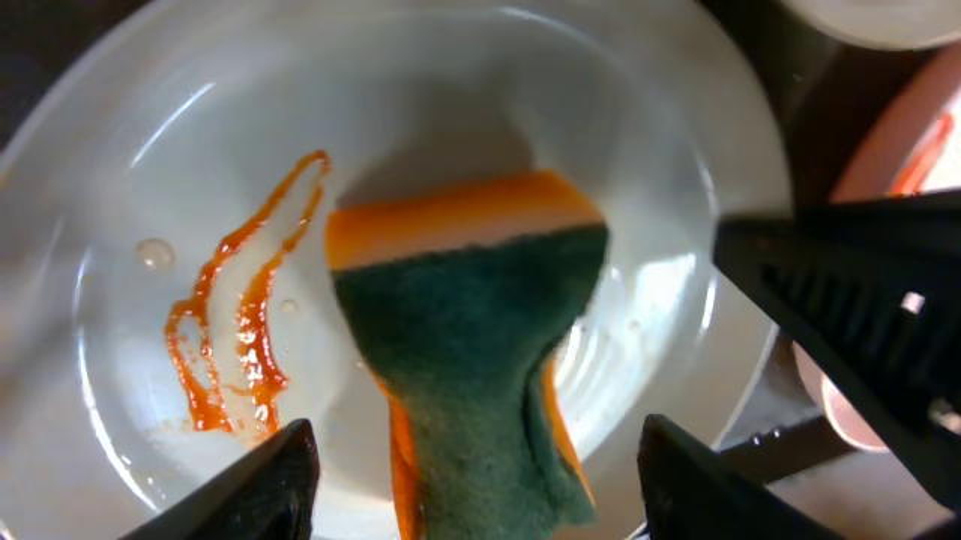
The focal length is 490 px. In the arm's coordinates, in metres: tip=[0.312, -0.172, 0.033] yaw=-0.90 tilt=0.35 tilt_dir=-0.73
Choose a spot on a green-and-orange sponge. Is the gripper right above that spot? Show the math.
Green-and-orange sponge: pixel (473, 338)
Going straight down, the gripper lands at: (465, 419)
Error right in the image ≈ 0.001 m
Error up in the image ≈ 0.019 m
Image right, in the arm's axes = (cos(yaw), sin(yaw)) = (cos(-0.90), sin(-0.90)) = (0.622, -0.783)
Image up, in the arm's axes = (-sin(yaw), cos(yaw)) = (0.783, 0.622)
Move = error right * image right + error up * image up = 0.001 * (0.622, -0.783) + 0.019 * (0.783, 0.622) = (0.015, 0.011) m
Goal = tip + move = (0.312, -0.172) + (0.015, 0.011) = (0.327, -0.161) m
Length of the move = sqrt(0.015^2 + 0.011^2) = 0.019 m
Lined up (within 0.02 m)? 0.019 < 0.02, so yes
